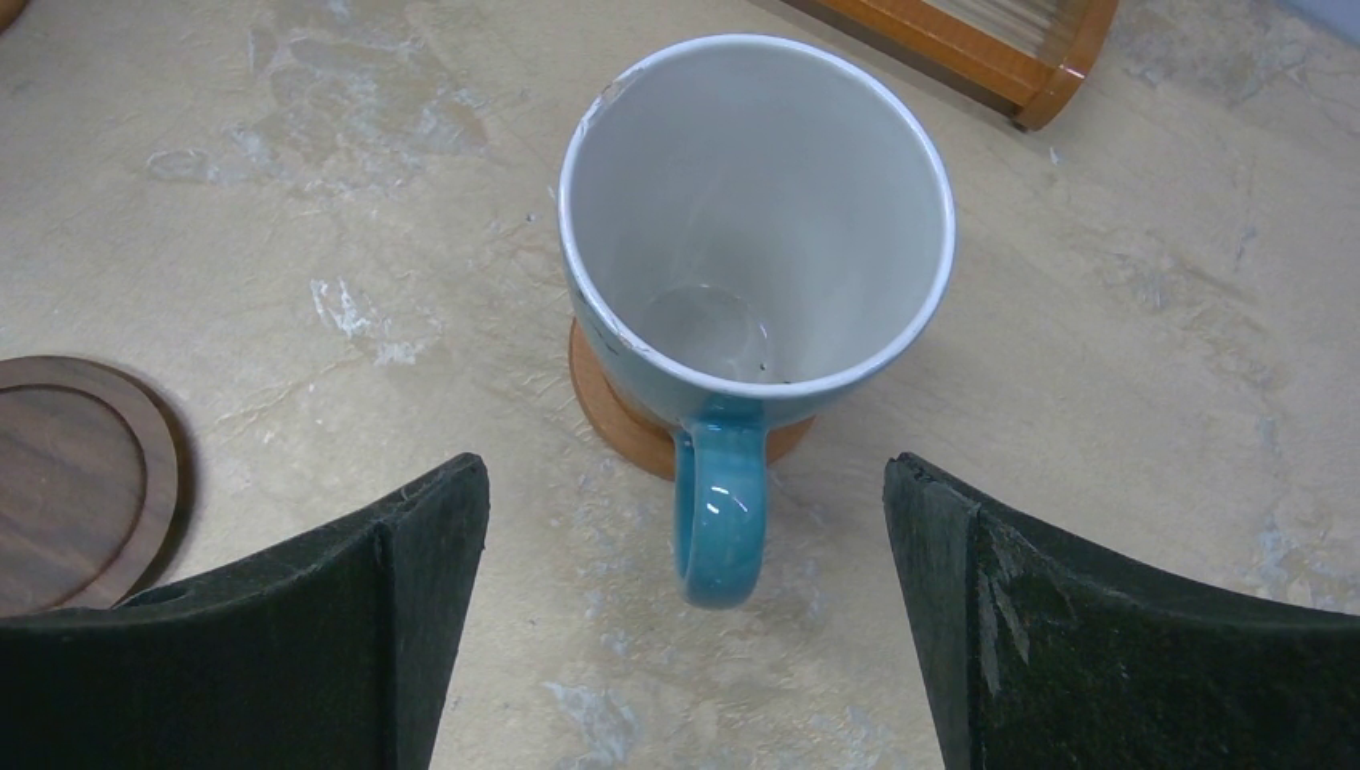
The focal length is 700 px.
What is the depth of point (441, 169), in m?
0.253
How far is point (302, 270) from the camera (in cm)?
23.6
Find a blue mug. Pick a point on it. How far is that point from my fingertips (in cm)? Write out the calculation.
Where the fingertips would meet: pixel (685, 467), depth ≈ 15.0 cm
Blue mug: pixel (754, 209), depth ≈ 19.4 cm
Forward = object depth − fingertip depth = 19.4 − 15.0 = 4.4 cm
Right of the fingertips ≈ 1.9 cm
Down from the fingertips ≈ -6.7 cm
Total distance = √(forward² + right² + down²) = √(4.4² + 1.9² + (-6.7)²) = 8.2 cm
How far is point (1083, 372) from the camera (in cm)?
26.3
